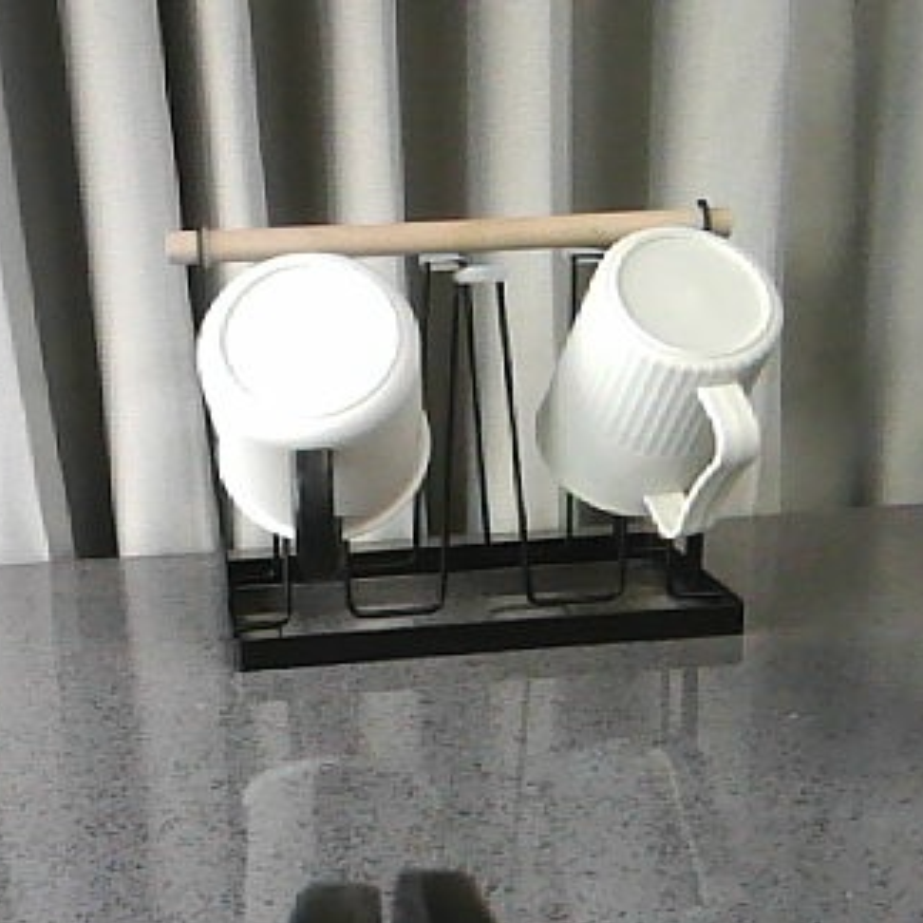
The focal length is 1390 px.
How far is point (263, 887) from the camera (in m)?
0.413
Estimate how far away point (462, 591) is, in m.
0.684
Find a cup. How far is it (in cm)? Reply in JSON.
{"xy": [650, 428], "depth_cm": 55.6}
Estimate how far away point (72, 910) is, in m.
0.404
